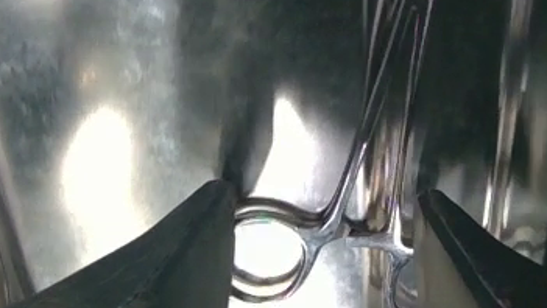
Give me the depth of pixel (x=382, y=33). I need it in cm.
Maybe 13.3cm.

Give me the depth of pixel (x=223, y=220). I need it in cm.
Maybe 14.7cm.

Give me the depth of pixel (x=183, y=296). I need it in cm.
Maybe 11.2cm.

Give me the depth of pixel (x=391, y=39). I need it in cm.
Maybe 13.4cm.

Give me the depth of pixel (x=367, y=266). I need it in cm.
Maybe 16.9cm.

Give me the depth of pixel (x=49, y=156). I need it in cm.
Maybe 16.1cm.

